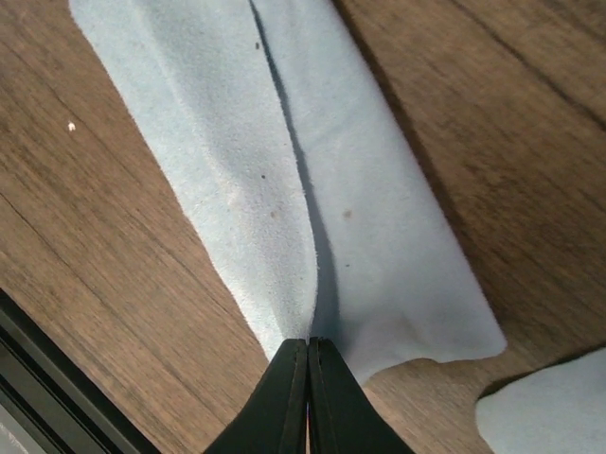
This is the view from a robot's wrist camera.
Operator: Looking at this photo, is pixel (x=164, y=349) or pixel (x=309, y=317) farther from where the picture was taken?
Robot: Pixel (x=164, y=349).
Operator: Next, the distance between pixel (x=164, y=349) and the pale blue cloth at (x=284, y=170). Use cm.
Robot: ~8.3 cm.
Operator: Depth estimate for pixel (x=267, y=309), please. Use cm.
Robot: ~10.3 cm.
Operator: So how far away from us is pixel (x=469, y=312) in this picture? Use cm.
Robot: ~8.5 cm.
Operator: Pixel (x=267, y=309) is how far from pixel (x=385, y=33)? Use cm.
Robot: ~7.4 cm.
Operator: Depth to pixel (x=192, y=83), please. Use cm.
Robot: ~9.4 cm.
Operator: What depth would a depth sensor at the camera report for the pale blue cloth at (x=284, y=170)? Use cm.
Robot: ~9.1 cm.
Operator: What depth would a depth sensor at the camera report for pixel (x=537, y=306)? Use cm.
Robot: ~8.2 cm.
